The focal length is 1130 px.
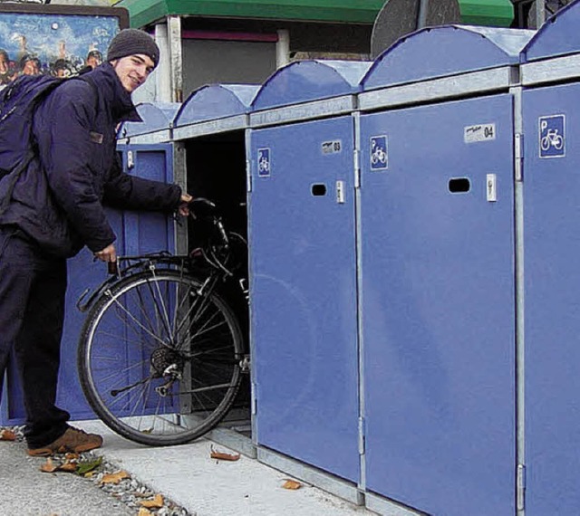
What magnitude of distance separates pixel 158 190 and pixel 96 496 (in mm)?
1511

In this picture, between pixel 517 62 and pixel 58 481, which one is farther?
pixel 58 481

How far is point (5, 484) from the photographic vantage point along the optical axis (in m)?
4.72

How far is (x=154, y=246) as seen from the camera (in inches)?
217

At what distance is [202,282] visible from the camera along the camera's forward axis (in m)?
5.39

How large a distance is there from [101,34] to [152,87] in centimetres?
172

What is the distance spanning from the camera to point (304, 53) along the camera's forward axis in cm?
1235

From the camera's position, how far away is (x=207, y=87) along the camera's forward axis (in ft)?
17.3

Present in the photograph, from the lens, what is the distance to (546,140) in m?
3.12

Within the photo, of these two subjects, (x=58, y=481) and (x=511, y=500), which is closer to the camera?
(x=511, y=500)

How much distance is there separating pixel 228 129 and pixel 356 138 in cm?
110

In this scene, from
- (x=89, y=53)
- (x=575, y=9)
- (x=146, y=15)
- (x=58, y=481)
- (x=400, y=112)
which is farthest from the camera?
(x=146, y=15)

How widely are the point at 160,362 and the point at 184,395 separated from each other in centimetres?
27

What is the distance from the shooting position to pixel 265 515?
4.14 meters

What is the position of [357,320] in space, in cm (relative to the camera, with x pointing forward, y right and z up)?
(410, 24, -22)

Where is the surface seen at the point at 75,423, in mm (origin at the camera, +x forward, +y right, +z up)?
(5879, -1112, -858)

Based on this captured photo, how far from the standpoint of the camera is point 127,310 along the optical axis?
17.4ft

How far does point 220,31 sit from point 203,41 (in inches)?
6.9

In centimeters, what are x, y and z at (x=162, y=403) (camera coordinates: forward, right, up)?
(548, -62, -70)

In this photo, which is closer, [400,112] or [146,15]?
[400,112]

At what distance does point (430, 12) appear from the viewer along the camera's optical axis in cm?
482

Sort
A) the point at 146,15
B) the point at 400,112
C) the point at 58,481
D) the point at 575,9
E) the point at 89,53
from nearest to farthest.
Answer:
1. the point at 575,9
2. the point at 400,112
3. the point at 58,481
4. the point at 89,53
5. the point at 146,15

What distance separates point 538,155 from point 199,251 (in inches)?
101
